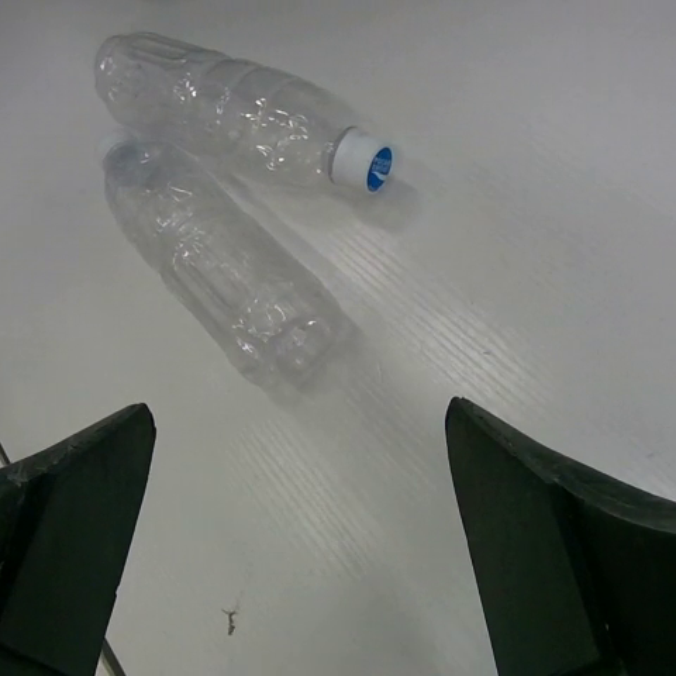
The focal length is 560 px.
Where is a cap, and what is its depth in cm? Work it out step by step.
Position in the image: (361, 165)
Edge pixels: (354, 188), (370, 136)
Size in pixels = √((370 - 354)² + (188 - 136)²) = 54 px
Real size ≈ 2.7 cm
Depth = focal length · real size / size in pixels = 560 · 2.7 / 54 = 28.0 cm
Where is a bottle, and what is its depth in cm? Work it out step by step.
Position in the image: (273, 127)
Edge pixels: (226, 169), (258, 66)
Size in pixels = √((258 - 226)² + (169 - 66)²) = 108 px
Real size ≈ 6.1 cm
Depth = focal length · real size / size in pixels = 560 · 6.1 / 108 = 31.6 cm
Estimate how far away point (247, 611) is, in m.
0.297
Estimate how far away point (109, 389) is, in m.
0.365
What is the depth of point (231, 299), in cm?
28.3
